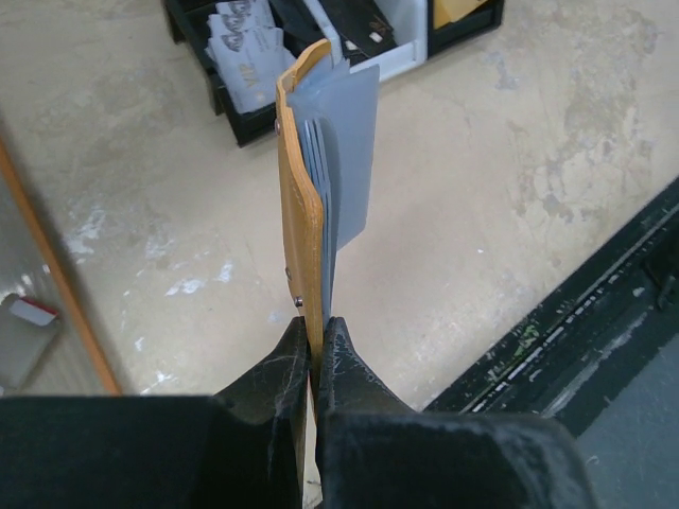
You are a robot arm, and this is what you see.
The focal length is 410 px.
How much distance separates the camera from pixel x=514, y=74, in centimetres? It's roughly 54.0 centimetres from the lens.
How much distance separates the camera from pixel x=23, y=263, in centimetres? It's roughly 38.5 centimetres from the lens.
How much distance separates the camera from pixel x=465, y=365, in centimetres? It's roughly 47.5 centimetres from the lens.
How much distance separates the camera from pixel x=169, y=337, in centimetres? It's roughly 40.8 centimetres from the lens.
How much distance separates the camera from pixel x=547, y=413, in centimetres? It's roughly 48.4 centimetres from the lens.
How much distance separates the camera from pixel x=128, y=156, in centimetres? It's roughly 42.0 centimetres from the lens.
